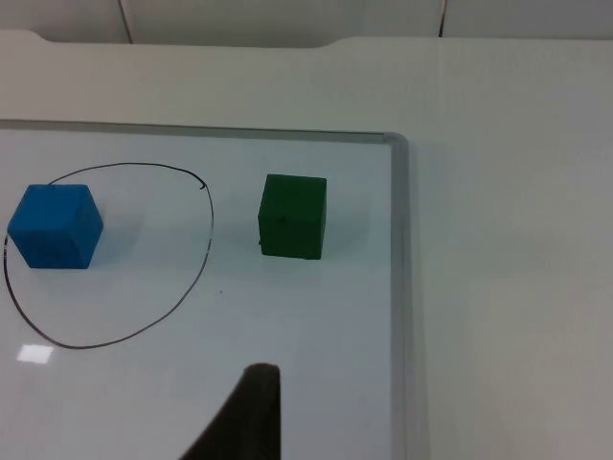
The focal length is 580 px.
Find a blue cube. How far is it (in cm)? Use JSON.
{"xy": [54, 227], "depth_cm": 44.9}
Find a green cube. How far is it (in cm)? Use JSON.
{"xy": [292, 216], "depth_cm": 44.9}
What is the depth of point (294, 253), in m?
0.482
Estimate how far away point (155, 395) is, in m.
0.410
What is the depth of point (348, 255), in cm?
48.8
